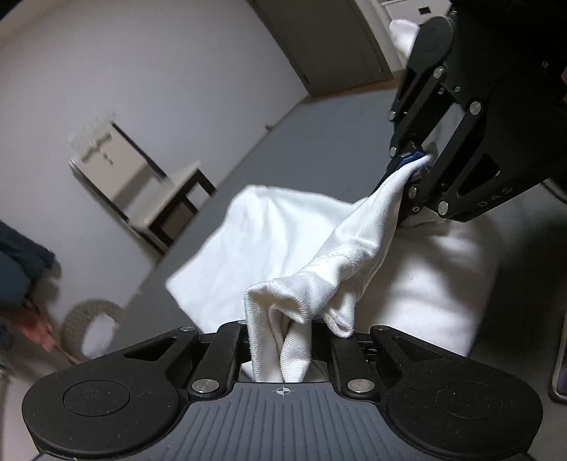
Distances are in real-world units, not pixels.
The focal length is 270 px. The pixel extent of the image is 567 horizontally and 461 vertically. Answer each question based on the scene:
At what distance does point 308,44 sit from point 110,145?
168.6 cm

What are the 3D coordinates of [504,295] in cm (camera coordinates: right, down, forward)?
(18.7, 4.1, 16.5)

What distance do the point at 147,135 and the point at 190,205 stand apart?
513 millimetres

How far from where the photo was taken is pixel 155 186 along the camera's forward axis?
1415 millimetres

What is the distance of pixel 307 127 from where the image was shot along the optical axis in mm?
619

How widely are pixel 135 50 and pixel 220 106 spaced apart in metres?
0.74

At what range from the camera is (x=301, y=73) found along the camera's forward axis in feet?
6.62

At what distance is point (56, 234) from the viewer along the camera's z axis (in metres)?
1.05

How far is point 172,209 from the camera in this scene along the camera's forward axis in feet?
3.56

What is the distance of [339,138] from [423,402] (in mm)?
519

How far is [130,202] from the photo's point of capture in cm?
131.5

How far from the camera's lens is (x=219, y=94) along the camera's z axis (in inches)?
63.72

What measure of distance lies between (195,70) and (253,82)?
50.0 centimetres

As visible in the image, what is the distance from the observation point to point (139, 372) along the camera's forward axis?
0.206 ft

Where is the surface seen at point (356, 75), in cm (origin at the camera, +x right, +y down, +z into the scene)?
(59.1, -136.7, 176.2)

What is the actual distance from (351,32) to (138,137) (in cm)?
165.1

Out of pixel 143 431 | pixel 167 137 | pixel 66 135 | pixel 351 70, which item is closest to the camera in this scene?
pixel 143 431

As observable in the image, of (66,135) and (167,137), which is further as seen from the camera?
(167,137)

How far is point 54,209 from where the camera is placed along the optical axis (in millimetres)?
1020

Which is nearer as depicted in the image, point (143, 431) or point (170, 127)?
point (143, 431)

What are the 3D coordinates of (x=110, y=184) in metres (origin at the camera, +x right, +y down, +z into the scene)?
(-0.904, -0.329, 1.179)

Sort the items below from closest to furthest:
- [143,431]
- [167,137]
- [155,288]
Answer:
[143,431], [155,288], [167,137]

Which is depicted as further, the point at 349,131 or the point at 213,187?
the point at 213,187
